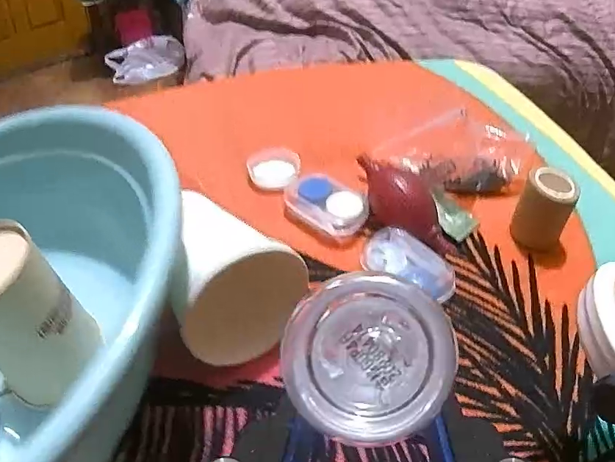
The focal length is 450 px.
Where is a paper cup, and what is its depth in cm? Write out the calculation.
Location: (239, 285)
Opposite edges: (185, 343), (253, 229)
Size in the image = √((253 - 185)² + (343 - 229)²) = 133 px
True size ≈ 6.3 cm
Depth = focal length × true size / size in the image = 450 × 6.3 / 133 = 21.3 cm
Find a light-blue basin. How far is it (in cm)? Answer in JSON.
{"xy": [84, 179], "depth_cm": 24.2}
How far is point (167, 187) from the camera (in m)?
0.185
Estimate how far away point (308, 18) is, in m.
0.656
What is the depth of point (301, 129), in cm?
39.5
